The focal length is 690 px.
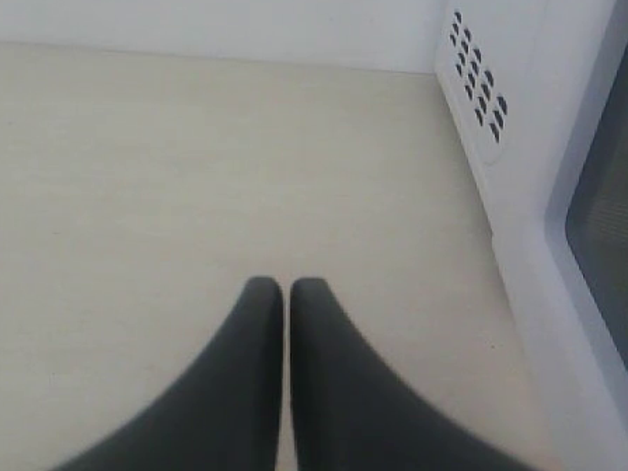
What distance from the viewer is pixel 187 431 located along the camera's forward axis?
7.0 cm

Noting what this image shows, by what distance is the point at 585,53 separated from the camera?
332 mm

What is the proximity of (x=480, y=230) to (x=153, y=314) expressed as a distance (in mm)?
225

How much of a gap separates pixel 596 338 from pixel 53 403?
0.815 ft

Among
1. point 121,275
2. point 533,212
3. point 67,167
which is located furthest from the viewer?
point 67,167

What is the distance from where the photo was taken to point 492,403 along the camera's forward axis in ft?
1.19

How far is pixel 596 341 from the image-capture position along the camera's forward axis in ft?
0.97

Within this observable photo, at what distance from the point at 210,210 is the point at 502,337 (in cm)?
20.4

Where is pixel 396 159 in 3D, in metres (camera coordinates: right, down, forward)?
(0.065, -0.060, 0.544)

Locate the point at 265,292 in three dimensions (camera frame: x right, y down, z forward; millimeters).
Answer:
(-8, 9, 108)

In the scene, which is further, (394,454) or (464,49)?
(464,49)

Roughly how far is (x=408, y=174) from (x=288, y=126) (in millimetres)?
114

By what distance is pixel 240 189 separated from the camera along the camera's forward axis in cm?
49.3

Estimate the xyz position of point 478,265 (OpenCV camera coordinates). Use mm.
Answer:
(105, 19, 447)

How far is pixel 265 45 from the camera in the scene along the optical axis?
655mm

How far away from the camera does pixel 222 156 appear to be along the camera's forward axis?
52.7 cm

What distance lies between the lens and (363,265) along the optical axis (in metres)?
0.44

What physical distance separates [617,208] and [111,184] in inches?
13.11

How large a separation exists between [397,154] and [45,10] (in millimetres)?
365

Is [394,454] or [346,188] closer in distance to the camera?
[394,454]

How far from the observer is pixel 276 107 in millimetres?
599

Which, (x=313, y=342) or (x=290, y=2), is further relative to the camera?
(x=290, y=2)

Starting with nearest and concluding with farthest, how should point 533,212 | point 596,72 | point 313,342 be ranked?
1. point 313,342
2. point 596,72
3. point 533,212
